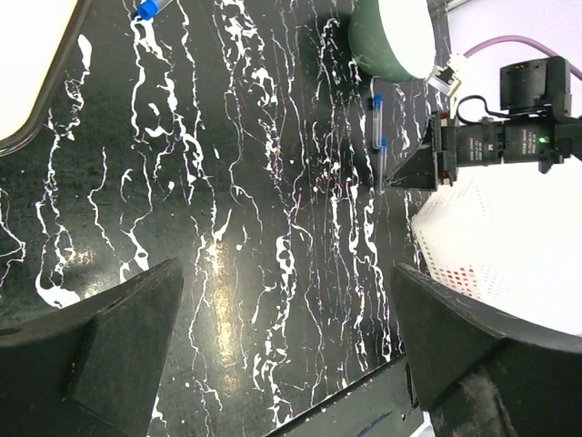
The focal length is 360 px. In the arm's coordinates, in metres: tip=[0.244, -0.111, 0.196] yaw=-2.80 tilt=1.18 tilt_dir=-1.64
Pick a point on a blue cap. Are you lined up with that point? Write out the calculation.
Blue cap: pixel (146, 14)
Going straight down, the gripper lands at: (128, 269)
Gap right in the picture ≈ -0.006 m (measured parallel to the ground, though from here the point appears right of the landing spot)
Gap up in the picture ≈ 0.219 m
Picture right, in the arm's axes = (cos(yaw), sin(yaw)) = (cos(-2.80), sin(-2.80)) = (-0.942, -0.335)
Picture up, in the arm's axes = (-sin(yaw), cos(yaw)) = (0.335, -0.942)
Move = gap right × picture right + gap up × picture up = -0.006 × (-0.942, -0.335) + 0.219 × (0.335, -0.942) = (0.079, -0.204) m
New position = tip + move = (0.244, -0.111) + (0.079, -0.204) = (0.323, -0.315) m
Length of the move = √(0.079² + (-0.204)²) = 0.219 m
Lined up (within 0.02 m)? 0.219 ≥ 0.02, so no
